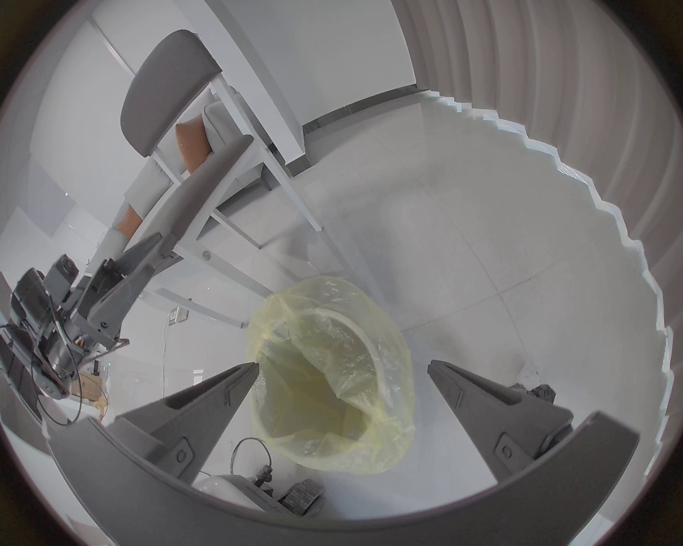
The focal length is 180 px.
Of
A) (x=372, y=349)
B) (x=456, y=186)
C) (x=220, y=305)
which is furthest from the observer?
(x=220, y=305)

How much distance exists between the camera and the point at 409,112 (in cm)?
101.1

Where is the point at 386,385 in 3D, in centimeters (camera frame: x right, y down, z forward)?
(5.5, 13.6, 19.8)

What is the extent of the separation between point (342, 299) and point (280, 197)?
925 millimetres

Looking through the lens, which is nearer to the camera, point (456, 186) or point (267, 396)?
point (267, 396)

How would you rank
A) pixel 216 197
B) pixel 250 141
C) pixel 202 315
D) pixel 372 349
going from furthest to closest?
pixel 202 315 > pixel 250 141 > pixel 216 197 > pixel 372 349

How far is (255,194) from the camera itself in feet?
3.82

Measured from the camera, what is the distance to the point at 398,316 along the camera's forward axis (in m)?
0.46

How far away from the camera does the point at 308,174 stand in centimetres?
100.9

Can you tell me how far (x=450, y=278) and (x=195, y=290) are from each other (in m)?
1.26

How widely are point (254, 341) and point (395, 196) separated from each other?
0.67 metres

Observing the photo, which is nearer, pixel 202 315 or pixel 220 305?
pixel 202 315

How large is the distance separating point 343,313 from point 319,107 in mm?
1777

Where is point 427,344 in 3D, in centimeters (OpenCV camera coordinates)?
(21.0, 17.2, 40.4)

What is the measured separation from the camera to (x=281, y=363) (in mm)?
311

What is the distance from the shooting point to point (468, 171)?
590 mm

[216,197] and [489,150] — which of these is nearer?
[216,197]

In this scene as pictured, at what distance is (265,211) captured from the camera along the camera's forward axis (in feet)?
3.23

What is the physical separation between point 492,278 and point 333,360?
0.46 metres

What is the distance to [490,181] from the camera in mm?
531

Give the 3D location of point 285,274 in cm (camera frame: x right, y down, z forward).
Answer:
(-21.5, 0.4, 69.0)

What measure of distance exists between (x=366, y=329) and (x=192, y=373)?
0.92m

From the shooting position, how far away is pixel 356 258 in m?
0.60
